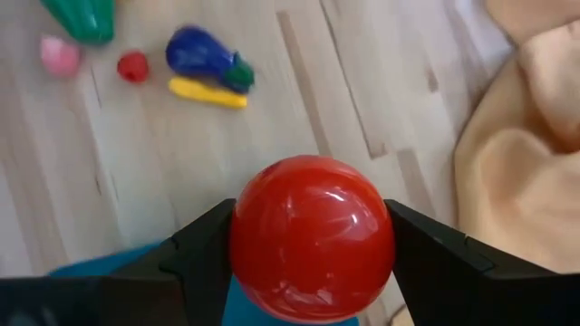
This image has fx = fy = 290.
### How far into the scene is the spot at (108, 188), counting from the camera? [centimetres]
24.0 cm.

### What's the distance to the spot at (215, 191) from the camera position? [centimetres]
25.0 cm.

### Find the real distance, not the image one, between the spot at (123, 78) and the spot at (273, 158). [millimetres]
143 mm.

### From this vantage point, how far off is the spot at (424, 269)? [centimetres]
8.2 cm.

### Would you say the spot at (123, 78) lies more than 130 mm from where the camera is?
Yes.

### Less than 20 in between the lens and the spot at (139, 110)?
Yes.

